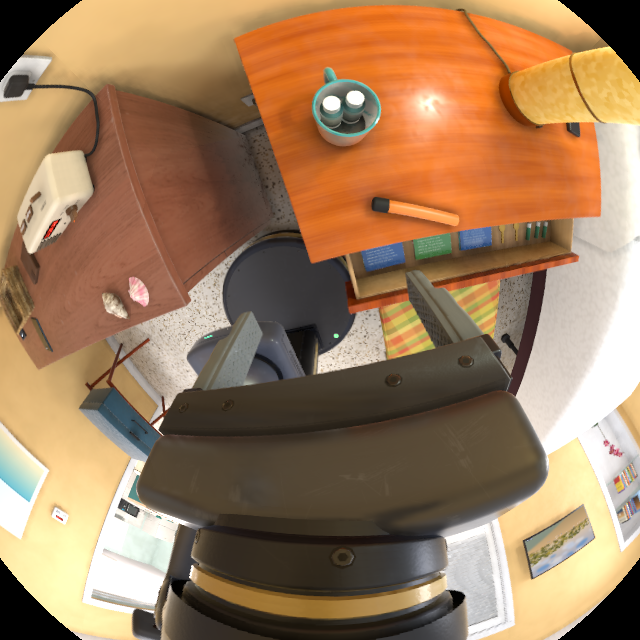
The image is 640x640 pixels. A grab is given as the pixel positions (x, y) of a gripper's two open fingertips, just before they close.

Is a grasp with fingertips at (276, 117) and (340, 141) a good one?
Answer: No

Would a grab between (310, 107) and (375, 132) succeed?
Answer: Yes

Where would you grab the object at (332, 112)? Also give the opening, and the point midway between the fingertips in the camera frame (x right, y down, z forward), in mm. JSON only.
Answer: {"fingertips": [[310, 108], [379, 122]], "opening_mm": 90, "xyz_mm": [32, -261, 225]}

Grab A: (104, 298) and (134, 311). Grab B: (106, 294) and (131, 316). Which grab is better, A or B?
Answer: A

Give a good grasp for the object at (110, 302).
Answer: [[105, 285], [128, 320]]

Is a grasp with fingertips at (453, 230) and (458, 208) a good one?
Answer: No

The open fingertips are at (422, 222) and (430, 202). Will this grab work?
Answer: Yes

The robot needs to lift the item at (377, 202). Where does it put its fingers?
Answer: [[413, 222], [417, 198]]

